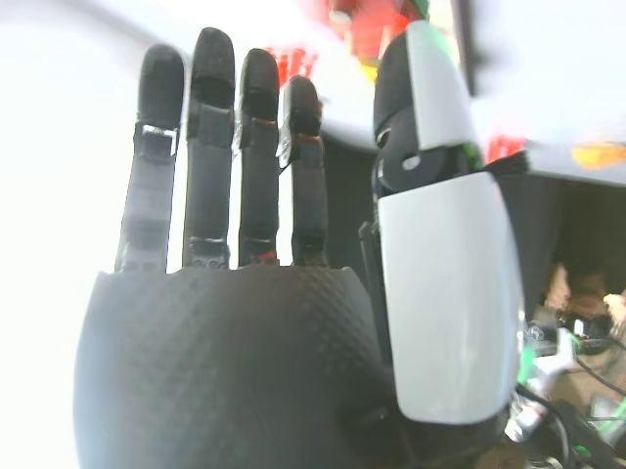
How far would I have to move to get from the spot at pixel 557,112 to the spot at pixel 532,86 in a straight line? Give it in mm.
Roughly 73 mm.
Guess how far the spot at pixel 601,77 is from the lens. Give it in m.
Its depth is about 0.215 m.
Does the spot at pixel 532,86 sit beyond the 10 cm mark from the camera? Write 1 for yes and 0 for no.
1
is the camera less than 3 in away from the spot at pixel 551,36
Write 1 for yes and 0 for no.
0
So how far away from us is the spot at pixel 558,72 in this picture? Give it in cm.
It's 22.2 cm away.
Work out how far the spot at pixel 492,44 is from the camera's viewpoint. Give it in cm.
Roughly 20.2 cm.
